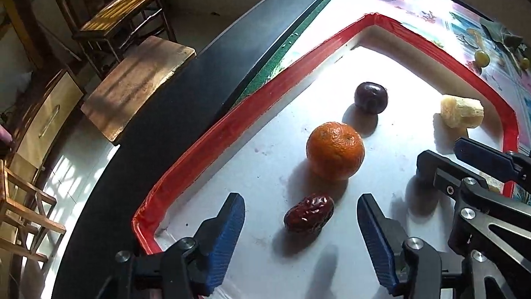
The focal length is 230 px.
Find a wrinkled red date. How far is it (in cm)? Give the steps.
Location: (309, 213)
Edges: (308, 233), (309, 195)
Apparent size = √((309 − 308)² + (233 − 195)²) = 38 px
Physical size ≈ 2.1 cm
Distance from the camera = focal length × physical size / apparent size = 230 × 2.1 / 38 = 12.7 cm
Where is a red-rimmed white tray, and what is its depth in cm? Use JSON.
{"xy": [212, 138], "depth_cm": 13.4}
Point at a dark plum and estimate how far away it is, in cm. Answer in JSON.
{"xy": [371, 97], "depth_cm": 16.5}
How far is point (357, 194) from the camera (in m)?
0.148
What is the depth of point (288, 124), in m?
0.172
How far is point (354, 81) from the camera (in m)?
0.199
